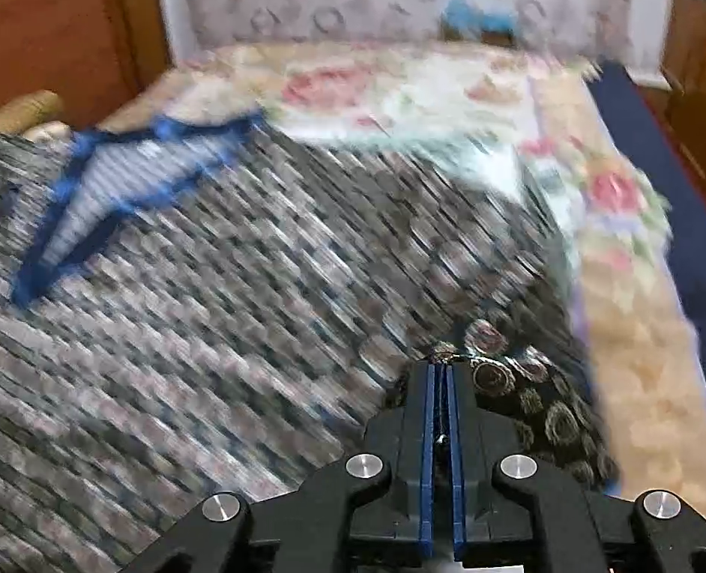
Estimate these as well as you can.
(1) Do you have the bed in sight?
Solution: yes
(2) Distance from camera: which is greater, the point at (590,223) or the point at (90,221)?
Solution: the point at (590,223)
